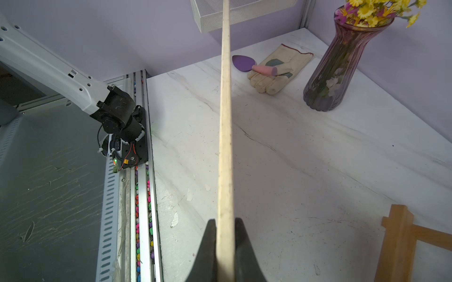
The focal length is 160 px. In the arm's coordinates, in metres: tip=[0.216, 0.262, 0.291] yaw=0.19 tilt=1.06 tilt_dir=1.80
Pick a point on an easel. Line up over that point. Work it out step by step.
Easel: at (401, 244)
Where the gripper would land: (224, 227)
Error right in the picture ≈ 0.269 m
Error up in the picture ≈ 0.001 m
Picture right, in the arm's axes = (cos(yaw), sin(yaw)) = (cos(0.19), sin(0.19)) = (0.982, 0.189)
Picture up, in the arm's axes = (-sin(yaw), cos(yaw)) = (-0.189, 0.982)
Move = error right × picture right + error up × picture up = 0.269 × (0.982, 0.189) + 0.001 × (-0.189, 0.982) = (0.264, 0.052) m
New position = tip + move = (0.216, 0.262) + (0.264, 0.052) = (0.480, 0.314) m
Length of the move = √(0.264² + 0.052²) = 0.269 m
Already lined up (within 0.02 m)? 0.269 ≥ 0.02, so no
